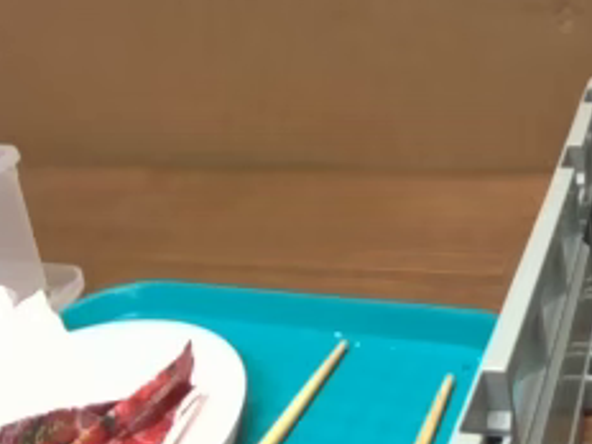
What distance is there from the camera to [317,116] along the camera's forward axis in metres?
0.701

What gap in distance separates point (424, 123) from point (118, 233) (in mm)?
252

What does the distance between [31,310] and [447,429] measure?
0.744 ft

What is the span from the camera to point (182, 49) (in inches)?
29.19

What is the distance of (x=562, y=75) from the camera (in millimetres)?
579

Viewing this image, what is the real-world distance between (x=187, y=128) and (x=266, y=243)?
0.204 meters

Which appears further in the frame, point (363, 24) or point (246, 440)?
point (363, 24)

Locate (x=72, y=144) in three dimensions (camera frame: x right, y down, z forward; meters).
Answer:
(-0.207, -0.076, 0.865)

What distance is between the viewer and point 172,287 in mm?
544

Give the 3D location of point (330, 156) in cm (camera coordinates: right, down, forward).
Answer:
(3.1, -5.5, 71.5)

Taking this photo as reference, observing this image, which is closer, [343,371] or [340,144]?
[343,371]

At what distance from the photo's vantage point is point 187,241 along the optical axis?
0.651 m

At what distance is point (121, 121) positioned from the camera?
81.7cm

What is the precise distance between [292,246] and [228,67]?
19.9 centimetres

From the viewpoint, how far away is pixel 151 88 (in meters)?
0.780

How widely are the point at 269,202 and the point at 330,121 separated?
8.4 centimetres

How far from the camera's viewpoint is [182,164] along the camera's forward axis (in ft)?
2.634

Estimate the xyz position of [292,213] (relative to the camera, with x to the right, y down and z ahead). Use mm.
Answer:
(0, -7, 656)

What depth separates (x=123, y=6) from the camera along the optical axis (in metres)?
0.751

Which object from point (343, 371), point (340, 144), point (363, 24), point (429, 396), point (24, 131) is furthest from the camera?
point (24, 131)

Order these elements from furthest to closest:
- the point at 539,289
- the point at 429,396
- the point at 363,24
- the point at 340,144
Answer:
the point at 340,144 > the point at 363,24 > the point at 429,396 > the point at 539,289

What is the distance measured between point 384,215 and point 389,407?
0.755ft

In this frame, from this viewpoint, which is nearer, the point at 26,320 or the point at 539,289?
the point at 539,289
